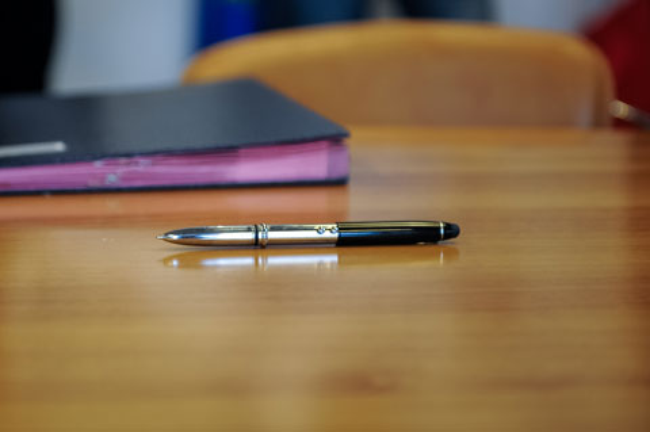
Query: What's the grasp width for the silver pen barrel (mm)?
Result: The silver pen barrel is roughly 9 millimeters across.
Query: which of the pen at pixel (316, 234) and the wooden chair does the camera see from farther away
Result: Checking the pen at pixel (316, 234) against the wooden chair, the farther from the camera turns out to be the wooden chair.
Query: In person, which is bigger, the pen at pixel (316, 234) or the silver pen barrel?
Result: The bigger of the two, the pen at pixel (316, 234) or the silver pen barrel, is the pen.
